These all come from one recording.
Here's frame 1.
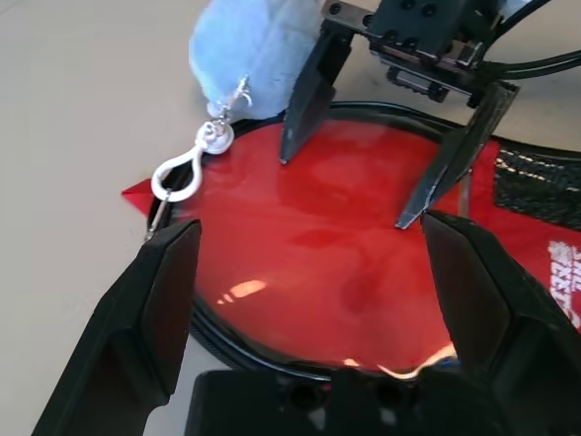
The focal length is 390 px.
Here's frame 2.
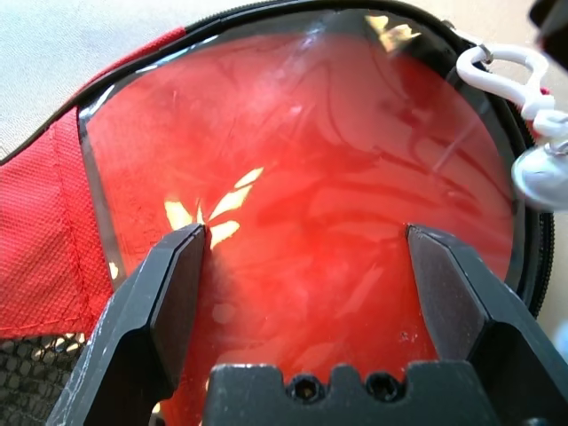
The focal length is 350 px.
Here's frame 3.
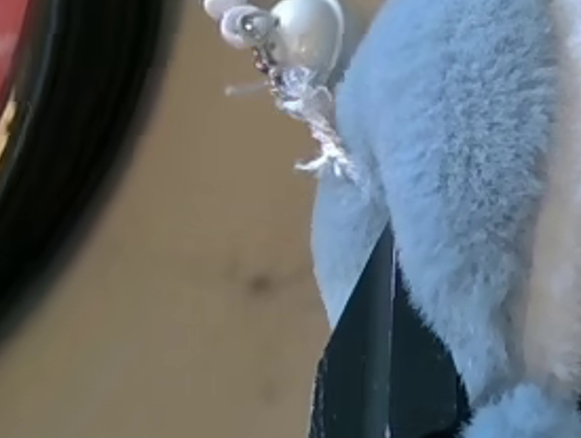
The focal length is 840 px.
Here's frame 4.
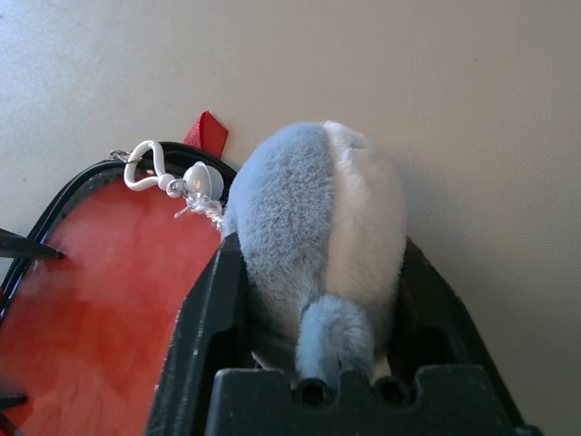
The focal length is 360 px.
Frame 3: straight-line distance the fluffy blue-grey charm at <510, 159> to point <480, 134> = 0.5 cm
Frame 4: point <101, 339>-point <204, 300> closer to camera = point <204, 300>
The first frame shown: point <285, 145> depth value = 24.3 cm
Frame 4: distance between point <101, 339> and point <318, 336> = 15.0 cm
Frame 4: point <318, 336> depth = 7.9 cm
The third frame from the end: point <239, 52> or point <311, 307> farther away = point <239, 52>
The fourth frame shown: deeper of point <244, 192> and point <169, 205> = point <169, 205>
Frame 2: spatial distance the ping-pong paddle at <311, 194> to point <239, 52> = 7.2 cm
